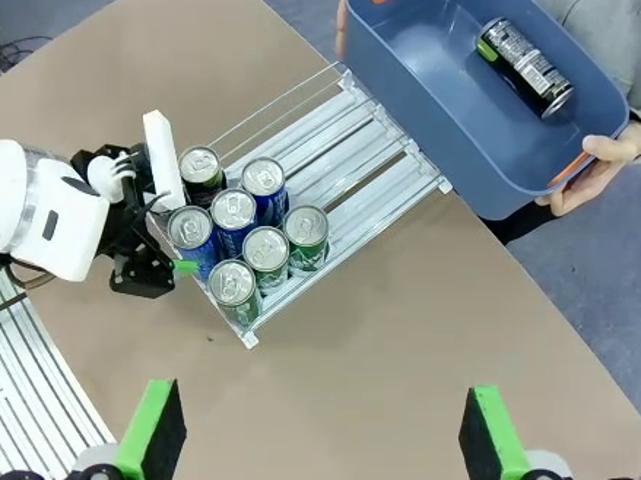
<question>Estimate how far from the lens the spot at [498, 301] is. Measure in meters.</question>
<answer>0.714</answer>
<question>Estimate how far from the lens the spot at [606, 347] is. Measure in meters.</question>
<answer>1.621</answer>
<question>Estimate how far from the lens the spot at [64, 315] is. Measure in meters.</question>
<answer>0.679</answer>
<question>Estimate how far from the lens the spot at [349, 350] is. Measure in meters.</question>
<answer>0.682</answer>
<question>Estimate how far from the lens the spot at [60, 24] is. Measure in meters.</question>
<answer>1.916</answer>
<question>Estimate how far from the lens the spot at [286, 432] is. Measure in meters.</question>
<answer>0.644</answer>
